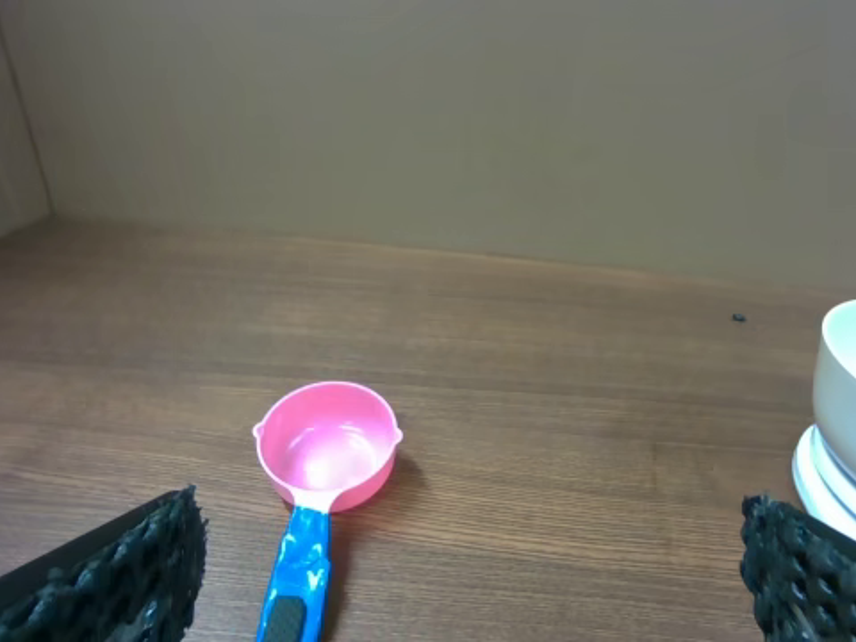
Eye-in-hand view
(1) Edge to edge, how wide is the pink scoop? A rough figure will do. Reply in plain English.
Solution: About 7 cm.
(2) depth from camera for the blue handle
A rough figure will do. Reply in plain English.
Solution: Its depth is about 25 cm.
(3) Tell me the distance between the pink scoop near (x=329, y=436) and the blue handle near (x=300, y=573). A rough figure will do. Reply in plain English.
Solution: That's roughly 9 cm.
